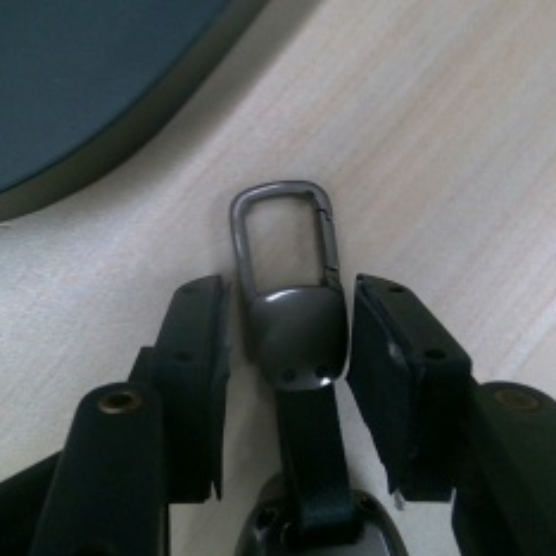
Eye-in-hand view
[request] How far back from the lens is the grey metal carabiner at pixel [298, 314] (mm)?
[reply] 88
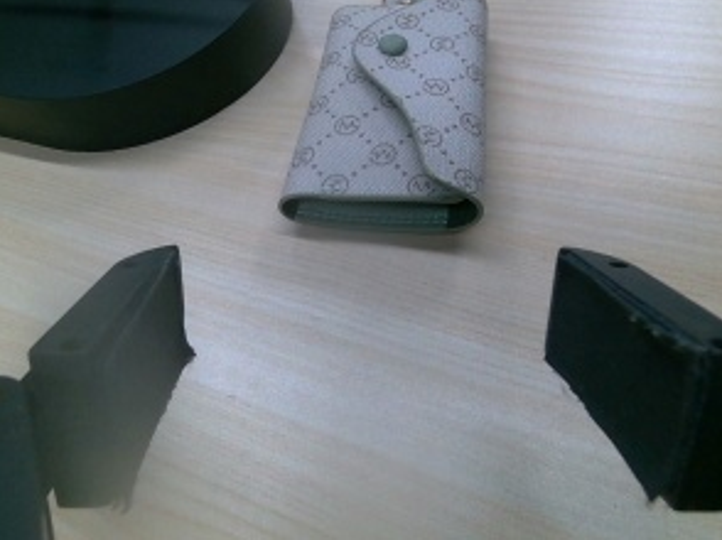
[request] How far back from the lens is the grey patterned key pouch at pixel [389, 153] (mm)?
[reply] 169
